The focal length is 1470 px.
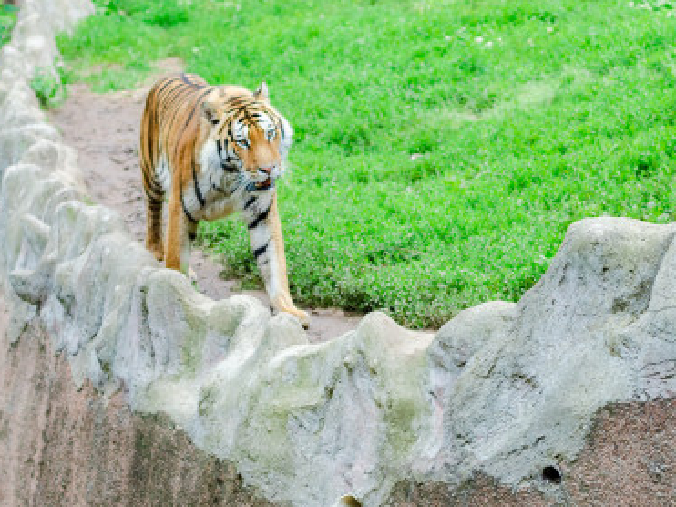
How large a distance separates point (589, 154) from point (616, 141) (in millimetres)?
223

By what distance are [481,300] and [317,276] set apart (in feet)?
3.14

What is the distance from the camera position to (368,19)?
10.5 meters

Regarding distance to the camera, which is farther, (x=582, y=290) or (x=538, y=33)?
(x=538, y=33)

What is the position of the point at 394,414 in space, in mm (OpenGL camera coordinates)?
(142, -404, -3689)

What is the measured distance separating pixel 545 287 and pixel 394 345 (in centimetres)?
50

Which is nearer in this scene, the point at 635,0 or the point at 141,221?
the point at 141,221

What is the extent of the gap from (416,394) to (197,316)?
3.31 feet

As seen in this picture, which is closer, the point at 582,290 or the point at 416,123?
the point at 582,290

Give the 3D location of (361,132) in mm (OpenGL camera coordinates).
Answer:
(133, 676, -8255)

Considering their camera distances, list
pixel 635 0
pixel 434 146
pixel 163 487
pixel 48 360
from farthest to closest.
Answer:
pixel 635 0 → pixel 434 146 → pixel 48 360 → pixel 163 487

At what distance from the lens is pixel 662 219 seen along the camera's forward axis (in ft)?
19.7

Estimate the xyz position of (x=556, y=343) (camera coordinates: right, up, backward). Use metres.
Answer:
(0.51, -0.21, -3.40)

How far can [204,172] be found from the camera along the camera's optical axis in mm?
5989

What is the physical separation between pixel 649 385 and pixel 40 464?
286 cm

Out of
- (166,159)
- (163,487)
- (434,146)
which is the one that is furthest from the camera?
(434,146)

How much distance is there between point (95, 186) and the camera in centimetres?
820

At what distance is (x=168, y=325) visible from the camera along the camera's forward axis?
4533mm

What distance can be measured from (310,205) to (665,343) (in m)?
4.06

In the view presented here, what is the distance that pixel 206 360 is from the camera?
445cm

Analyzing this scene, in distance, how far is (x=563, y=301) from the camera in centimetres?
340

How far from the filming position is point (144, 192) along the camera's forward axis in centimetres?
699

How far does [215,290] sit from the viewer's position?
260 inches
